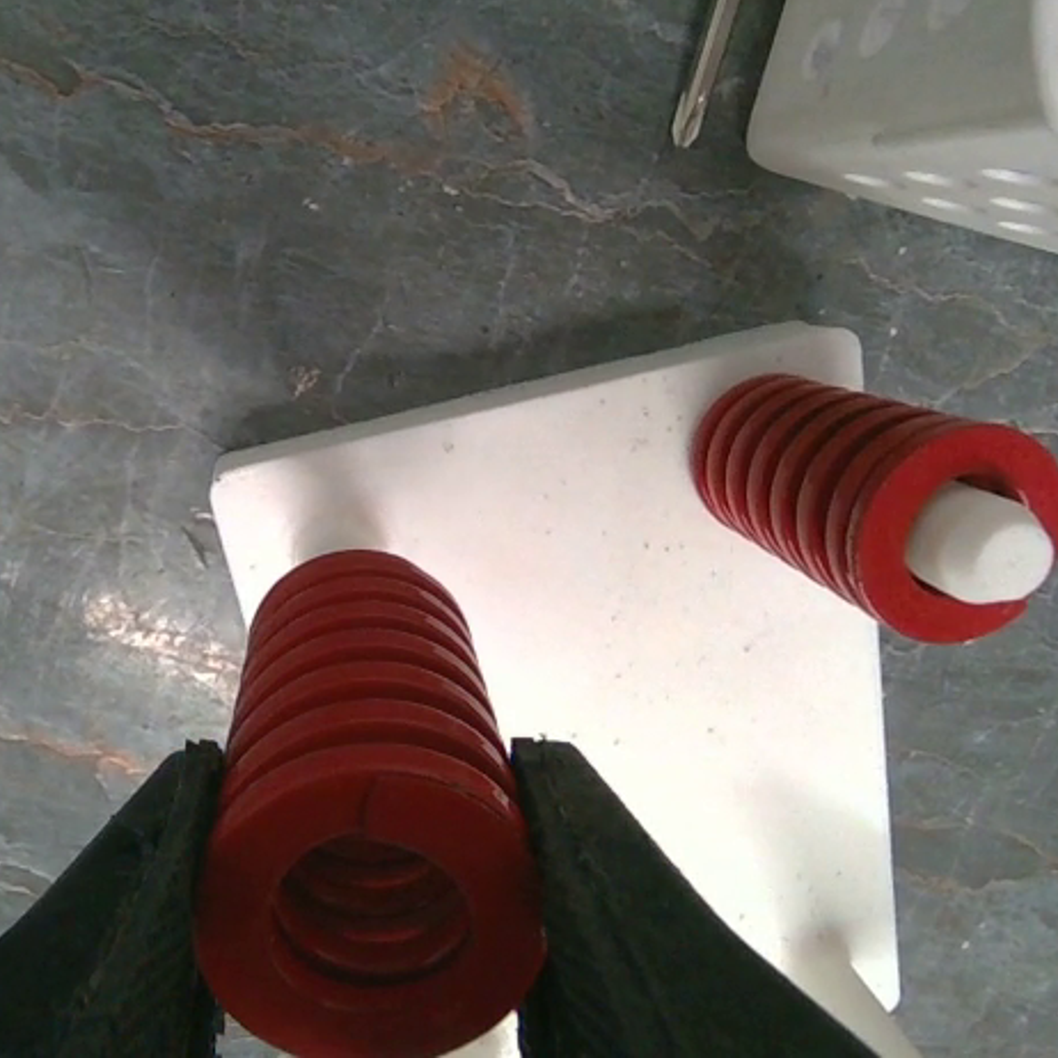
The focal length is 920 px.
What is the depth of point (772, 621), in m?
0.179
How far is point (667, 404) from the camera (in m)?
0.165
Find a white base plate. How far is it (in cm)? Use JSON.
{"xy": [621, 646], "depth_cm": 17.8}
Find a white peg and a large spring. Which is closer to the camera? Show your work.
White peg: pixel (983, 550), depth ~ 11.1 cm
Large spring: pixel (365, 715), depth ~ 8.9 cm
Compare the depths: 8.9 < 11.1
Answer: large spring
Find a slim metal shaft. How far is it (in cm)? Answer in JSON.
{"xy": [708, 62], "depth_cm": 15.9}
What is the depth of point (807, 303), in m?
0.176
